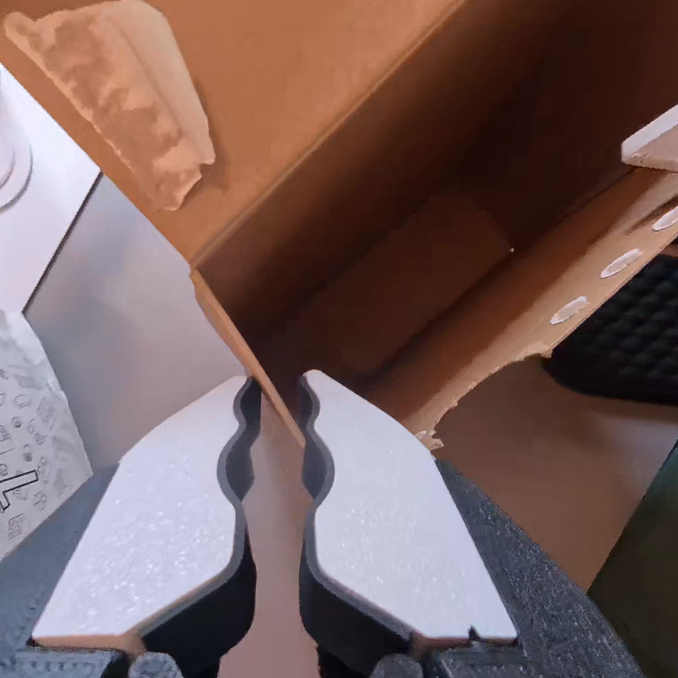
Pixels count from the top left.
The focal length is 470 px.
Input: depth from camera for pixel [419, 674]
Give it in centimeters. A rough figure will do.
Output: 5
Input: Tell me how far into the scene pixel [549, 331] sits, measured from the camera. Give it in centimeters. A rough figure will do.
Output: 15
Input: I need to know which of pixel [498, 158] and pixel [353, 489] is farther from the camera.
Output: pixel [498, 158]
Input: How far off is pixel [419, 674] from pixel [142, 577] (centimeters)? A rough figure will do.
Output: 4
Input: Determine whether pixel [23, 359] or pixel [142, 577] is closer to the camera.
Output: pixel [142, 577]
